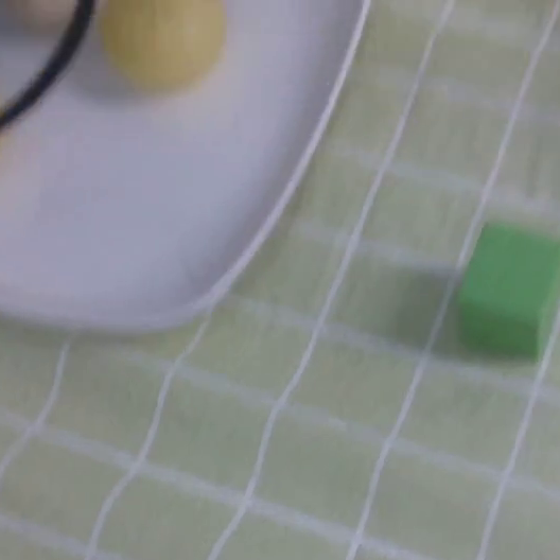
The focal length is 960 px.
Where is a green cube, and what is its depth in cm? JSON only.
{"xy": [512, 290], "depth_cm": 36.8}
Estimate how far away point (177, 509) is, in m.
0.39
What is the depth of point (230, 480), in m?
0.39
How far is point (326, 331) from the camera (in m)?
0.41
